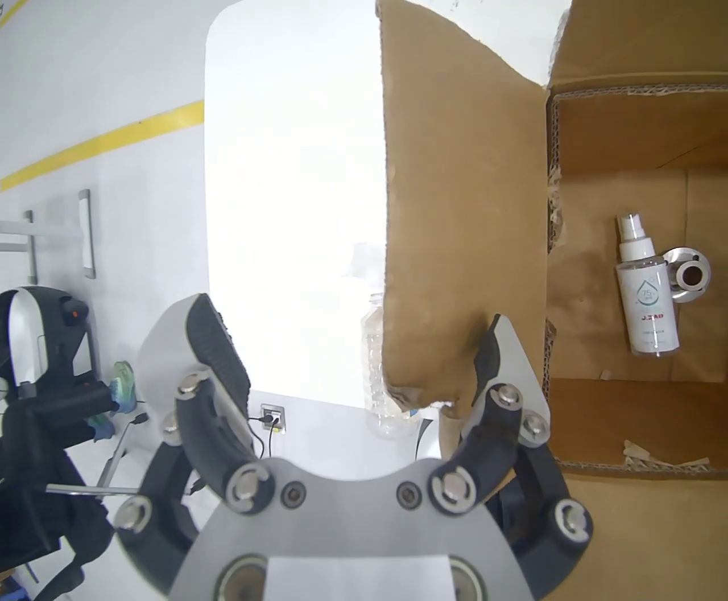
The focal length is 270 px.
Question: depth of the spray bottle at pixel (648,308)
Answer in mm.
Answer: Around 240 mm.

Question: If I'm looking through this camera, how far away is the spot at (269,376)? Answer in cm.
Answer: 41.9 cm, roughly.

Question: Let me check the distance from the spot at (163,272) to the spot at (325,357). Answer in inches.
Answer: approx 49.5 in

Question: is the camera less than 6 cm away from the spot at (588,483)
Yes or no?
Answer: No

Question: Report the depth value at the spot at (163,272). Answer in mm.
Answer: The spot at (163,272) sits about 1265 mm away.

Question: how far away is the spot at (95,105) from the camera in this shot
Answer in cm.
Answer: Depth: 131.8 cm.

